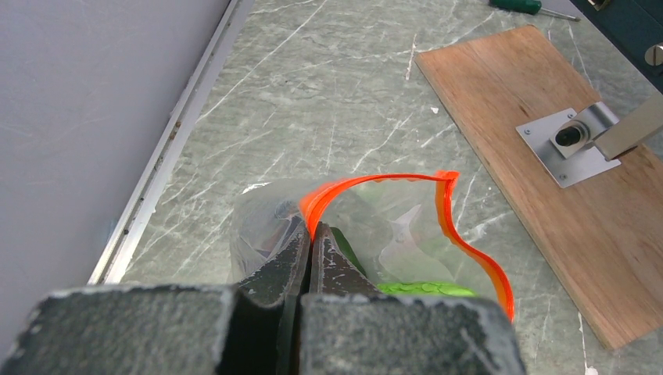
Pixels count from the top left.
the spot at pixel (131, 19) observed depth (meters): 0.40
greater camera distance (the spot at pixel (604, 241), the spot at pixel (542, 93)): spot at pixel (542, 93)
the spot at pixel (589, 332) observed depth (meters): 0.36
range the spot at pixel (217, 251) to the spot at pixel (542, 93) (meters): 0.50
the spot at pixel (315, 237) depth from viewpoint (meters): 0.12
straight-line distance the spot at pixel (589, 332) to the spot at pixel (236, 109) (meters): 0.50
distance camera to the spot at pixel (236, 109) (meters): 0.47
